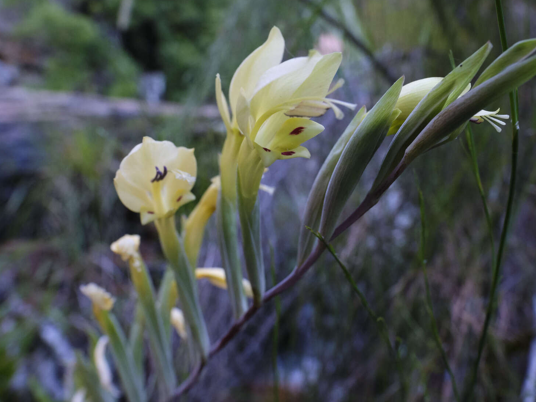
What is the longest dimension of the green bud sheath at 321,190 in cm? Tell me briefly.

I'd say 4.6 centimetres.

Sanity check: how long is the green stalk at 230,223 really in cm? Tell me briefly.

It's 5.8 centimetres long.

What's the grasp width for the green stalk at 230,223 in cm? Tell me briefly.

Approximately 0.6 centimetres.

